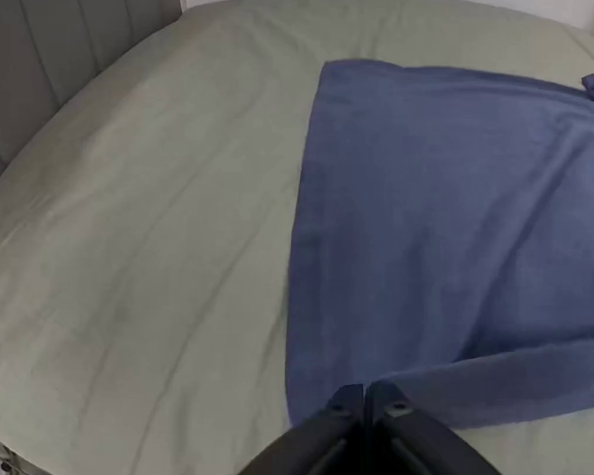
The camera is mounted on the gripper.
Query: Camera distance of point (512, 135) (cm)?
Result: Roughly 29.5 centimetres
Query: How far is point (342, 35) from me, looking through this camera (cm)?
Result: Roughly 51.6 centimetres
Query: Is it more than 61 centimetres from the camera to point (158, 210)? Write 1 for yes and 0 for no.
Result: 0
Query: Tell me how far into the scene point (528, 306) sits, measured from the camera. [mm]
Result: Roughly 176 millimetres
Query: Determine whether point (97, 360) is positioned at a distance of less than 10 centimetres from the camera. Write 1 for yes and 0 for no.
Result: 0
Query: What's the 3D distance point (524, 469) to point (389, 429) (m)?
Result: Roughly 0.129 metres
